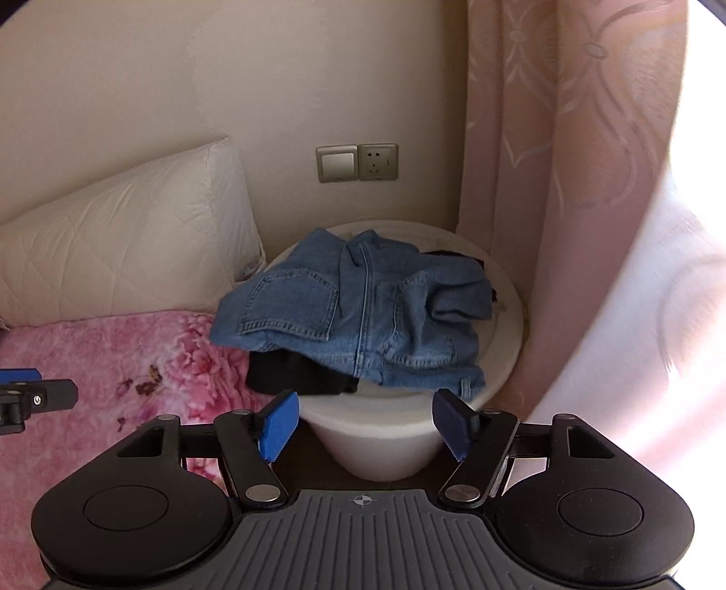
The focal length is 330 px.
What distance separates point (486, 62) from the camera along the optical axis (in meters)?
0.401

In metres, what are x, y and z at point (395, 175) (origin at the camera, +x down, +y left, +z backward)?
(-0.307, -0.075, -0.706)

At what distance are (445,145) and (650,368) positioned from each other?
62.5cm

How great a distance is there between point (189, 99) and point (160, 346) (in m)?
0.514

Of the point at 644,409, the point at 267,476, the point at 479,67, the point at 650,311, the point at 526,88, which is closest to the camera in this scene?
the point at 267,476

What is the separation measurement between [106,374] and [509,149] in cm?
82.0

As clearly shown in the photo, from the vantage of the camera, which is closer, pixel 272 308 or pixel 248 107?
pixel 272 308

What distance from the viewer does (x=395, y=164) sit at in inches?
27.17

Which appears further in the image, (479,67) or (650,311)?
(479,67)

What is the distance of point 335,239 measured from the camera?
62.4 centimetres

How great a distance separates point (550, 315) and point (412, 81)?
510 millimetres

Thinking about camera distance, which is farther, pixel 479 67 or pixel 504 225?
pixel 504 225

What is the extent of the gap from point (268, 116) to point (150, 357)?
1.746 ft

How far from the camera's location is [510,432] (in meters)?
0.078

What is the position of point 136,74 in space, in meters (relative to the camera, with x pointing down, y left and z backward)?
(-0.516, 0.485, -0.470)

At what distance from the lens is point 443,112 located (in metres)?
0.602

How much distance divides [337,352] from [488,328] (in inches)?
10.41

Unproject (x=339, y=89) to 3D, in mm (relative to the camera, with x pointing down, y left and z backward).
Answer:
(-447, 43, -568)

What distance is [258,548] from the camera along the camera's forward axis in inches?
1.68

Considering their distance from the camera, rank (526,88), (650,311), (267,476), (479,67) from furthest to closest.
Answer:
(479,67) > (526,88) > (650,311) > (267,476)

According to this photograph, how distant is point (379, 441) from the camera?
531 mm

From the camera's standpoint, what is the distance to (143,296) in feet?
1.969

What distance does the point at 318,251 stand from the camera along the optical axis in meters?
0.576
